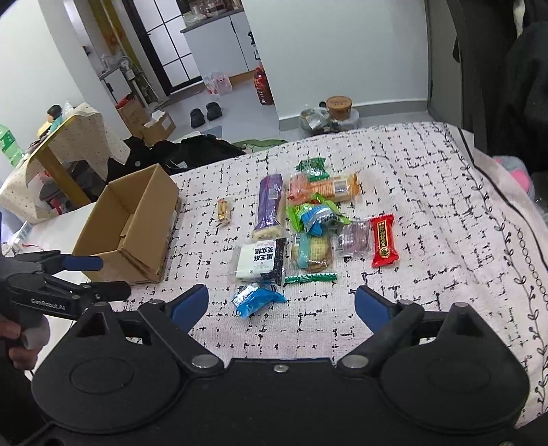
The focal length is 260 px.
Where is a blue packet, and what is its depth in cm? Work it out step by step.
Location: (257, 298)
Edge pixels: (234, 306), (273, 290)
Size in the image = sqrt((273 - 234)^2 + (306 - 290)^2) = 42 px
Actual size ≈ 5.1 cm
Depth = focal length * actual size / size in the image = 260 * 5.1 / 42 = 31.6 cm
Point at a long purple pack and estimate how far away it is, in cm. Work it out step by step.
Location: (269, 206)
Edge pixels: (258, 206), (284, 208)
Size in the image = sqrt((284 - 258)^2 + (208 - 206)^2) = 26 px
Actual size ≈ 4.0 cm
Depth = focal length * actual size / size in the image = 260 * 4.0 / 26 = 40.0 cm
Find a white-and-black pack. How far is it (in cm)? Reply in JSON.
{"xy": [260, 262], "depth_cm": 32.0}
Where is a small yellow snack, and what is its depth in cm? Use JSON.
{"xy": [224, 213], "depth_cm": 42.6}
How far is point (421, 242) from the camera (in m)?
0.280
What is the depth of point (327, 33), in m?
1.015
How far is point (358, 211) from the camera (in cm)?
35.8
